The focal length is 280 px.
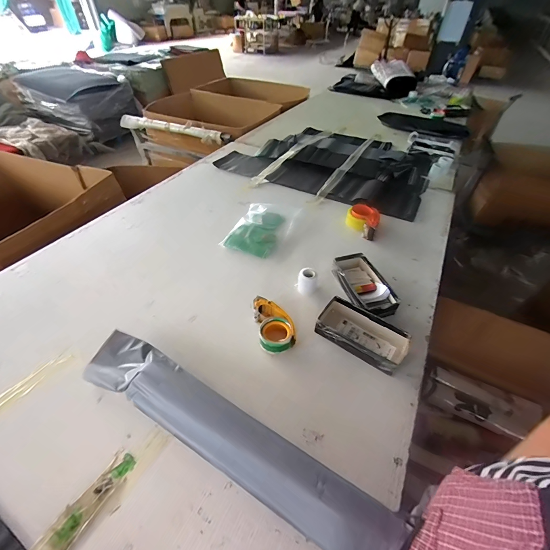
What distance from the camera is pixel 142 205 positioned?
1169 mm

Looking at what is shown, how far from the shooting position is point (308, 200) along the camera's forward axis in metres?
1.245

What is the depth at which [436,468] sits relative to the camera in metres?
1.039

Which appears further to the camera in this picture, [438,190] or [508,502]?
[438,190]

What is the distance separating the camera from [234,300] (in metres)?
0.844

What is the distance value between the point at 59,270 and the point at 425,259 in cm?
120.9

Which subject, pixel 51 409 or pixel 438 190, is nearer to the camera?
pixel 51 409

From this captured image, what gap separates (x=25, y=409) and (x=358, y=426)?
27.93 inches

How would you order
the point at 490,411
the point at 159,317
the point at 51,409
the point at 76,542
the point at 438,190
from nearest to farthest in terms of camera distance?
the point at 76,542, the point at 51,409, the point at 159,317, the point at 490,411, the point at 438,190

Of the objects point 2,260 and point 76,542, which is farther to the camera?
point 2,260

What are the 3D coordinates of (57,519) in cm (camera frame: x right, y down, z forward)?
(-36.5, 41.1, 47.5)

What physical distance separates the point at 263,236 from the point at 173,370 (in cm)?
56.8

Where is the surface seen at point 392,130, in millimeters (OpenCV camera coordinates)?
(858, -1055, 2068)

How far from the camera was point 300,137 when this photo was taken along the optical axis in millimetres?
1812

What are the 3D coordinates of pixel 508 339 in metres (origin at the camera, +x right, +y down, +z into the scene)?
(0.959, 0.263, 1.164)

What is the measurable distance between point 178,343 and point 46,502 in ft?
1.154

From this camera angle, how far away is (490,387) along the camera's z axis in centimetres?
125.6

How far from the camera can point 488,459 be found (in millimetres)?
1059

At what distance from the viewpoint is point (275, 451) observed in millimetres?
497

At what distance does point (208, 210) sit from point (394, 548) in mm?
1091

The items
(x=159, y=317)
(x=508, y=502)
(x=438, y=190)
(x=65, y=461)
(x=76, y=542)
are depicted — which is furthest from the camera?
(x=438, y=190)

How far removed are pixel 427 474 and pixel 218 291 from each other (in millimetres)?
997

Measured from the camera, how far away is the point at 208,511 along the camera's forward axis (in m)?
0.488
